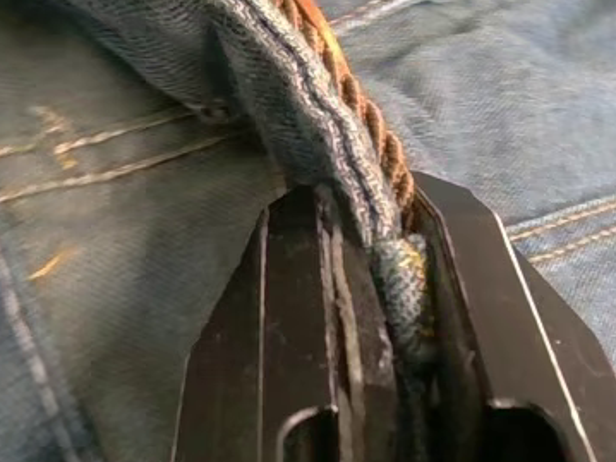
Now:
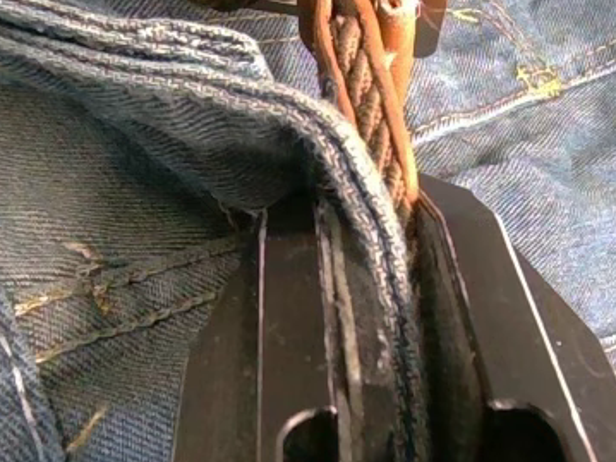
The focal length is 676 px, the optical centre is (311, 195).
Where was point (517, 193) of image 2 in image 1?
[490, 60]
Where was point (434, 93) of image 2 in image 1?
out of view
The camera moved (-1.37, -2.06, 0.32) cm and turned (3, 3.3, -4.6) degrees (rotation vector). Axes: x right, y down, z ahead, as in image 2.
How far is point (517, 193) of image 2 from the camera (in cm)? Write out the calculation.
Same point in image 1: (490, 60)
Lens distortion: small
Without the rotation = (490, 60) rotated by (-3, -3.3, 4.6) degrees = (456, 111)
Disparity in y = 111 - 193 = -82 px
Pixels from centre = 111 - 195 = -84 px
Depth = (focal length * move down - pixels from centre * move ahead) / disparity = (676 * (-2.06) - (-84) * 0.32) / (-82) = (-1392.56 - (-26.88)) / (-82) = -1365.68 / (-82) = 16.7 cm
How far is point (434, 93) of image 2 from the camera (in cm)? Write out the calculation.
Same point in image 1: out of view, so can't triangulate
Depth by eye ~ 16.5 cm
